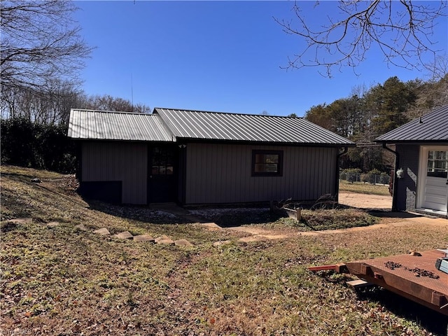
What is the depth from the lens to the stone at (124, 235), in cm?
629.3
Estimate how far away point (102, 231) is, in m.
6.252
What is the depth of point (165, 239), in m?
6.371
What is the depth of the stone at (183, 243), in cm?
629.7
